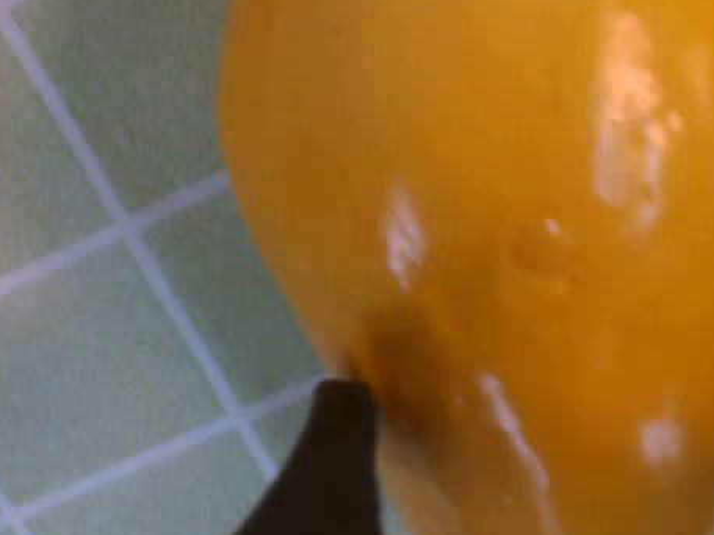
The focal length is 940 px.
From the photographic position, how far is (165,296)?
0.16 m

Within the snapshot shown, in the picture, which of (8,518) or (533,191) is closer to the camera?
(533,191)

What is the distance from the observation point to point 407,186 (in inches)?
4.05

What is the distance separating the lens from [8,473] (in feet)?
0.56

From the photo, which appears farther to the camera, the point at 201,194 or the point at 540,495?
the point at 201,194

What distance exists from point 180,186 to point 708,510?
0.09m

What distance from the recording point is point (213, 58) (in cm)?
14.8

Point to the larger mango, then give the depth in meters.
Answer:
(514, 182), 0.100 meters

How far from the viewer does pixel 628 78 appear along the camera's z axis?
0.10 m

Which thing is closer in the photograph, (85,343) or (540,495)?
(540,495)

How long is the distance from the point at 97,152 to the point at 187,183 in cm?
1.5

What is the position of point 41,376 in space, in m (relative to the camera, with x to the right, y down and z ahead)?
(-0.056, 0.019, 0.165)

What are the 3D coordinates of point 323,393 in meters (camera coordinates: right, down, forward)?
(-0.004, 0.015, 0.110)

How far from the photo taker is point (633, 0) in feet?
0.32

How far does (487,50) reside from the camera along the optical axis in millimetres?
98

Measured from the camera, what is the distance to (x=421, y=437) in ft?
0.38
